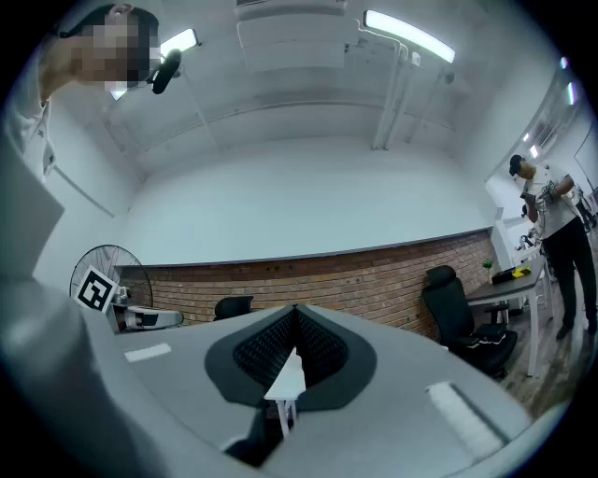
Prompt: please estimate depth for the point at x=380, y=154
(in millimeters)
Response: 1507 millimeters

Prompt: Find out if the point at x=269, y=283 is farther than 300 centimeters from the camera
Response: no

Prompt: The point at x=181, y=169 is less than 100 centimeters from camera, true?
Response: no

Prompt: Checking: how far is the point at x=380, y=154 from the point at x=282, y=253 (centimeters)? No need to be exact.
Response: 173 centimeters

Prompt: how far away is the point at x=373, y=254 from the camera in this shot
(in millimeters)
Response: 1134 millimeters

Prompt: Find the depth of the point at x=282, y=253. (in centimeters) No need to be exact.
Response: 104 centimeters

